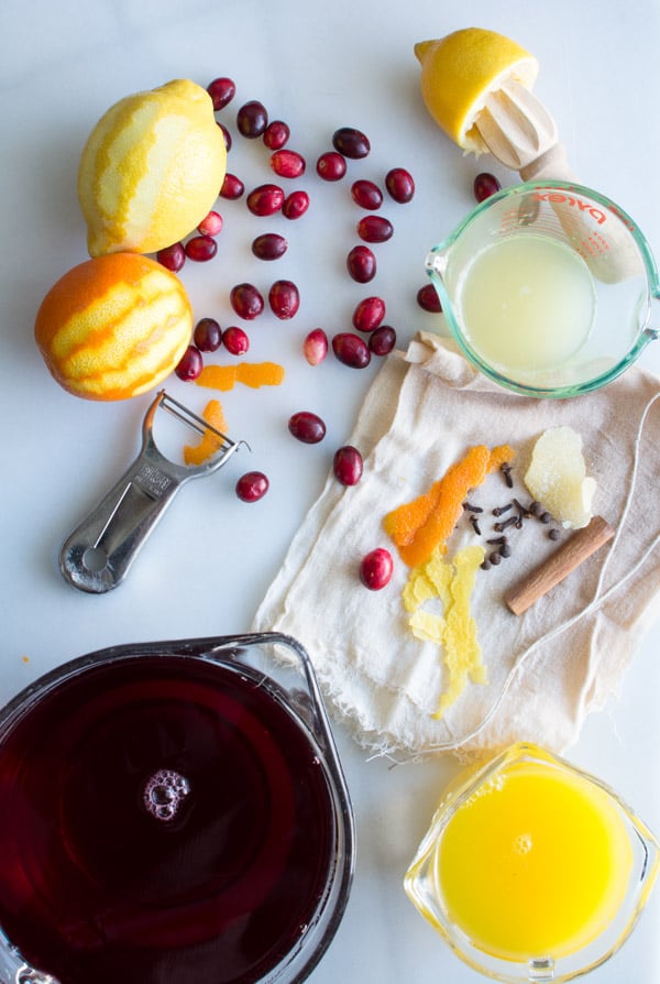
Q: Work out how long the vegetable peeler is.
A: 10.2 cm
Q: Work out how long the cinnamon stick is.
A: 6.3 cm
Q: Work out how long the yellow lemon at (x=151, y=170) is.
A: 9.1 cm
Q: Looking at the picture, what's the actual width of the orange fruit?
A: 7.2 cm
